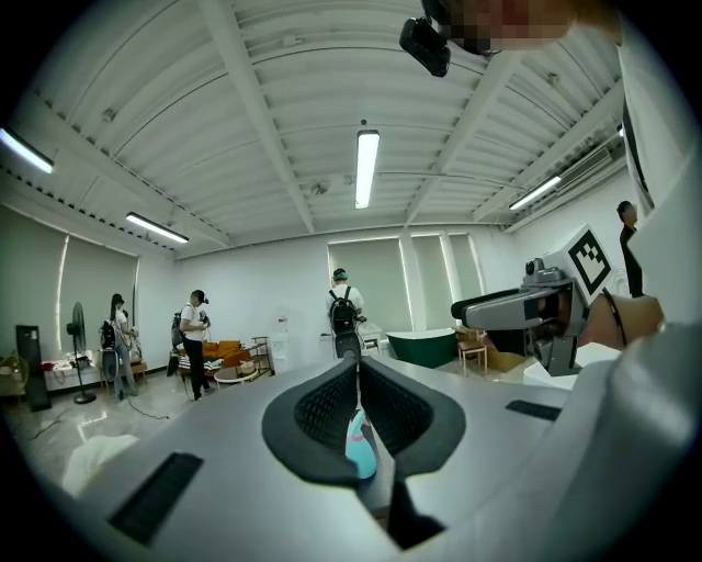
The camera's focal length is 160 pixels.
What's the straight distance from the spot at 448,308 over to the spot at 415,271 in centimetres? Just the number.
111

Checking: how far is the spot at 304,303 from the spot at 445,194 in centimetres? Just the number.
328

How far from the camera would you say the spot at 445,194 is in centimetres? Just the number.
254

What distance is the spot at 484,270 from the camera at in centimetres? Just the number.
329

Pick the farther one: the spot at 338,149 or the spot at 415,271.
spot at 415,271

What distance is there between the spot at 484,270 and the spot at 338,149 in centimetres? Just the number.
390

quick q: the spot at 304,303 farther from cam than the spot at 355,161?
yes

how far away is the spot at 448,308 from the camera in this shot
Measure in centimetres. Just the number.
326

